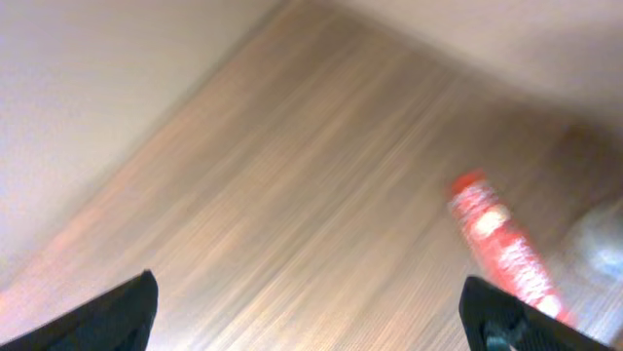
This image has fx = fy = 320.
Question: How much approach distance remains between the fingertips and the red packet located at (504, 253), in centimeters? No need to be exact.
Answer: ~16 cm

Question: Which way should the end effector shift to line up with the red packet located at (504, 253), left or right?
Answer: right

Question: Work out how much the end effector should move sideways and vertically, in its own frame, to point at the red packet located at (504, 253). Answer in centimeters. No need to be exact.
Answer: right 18 cm, then down 11 cm

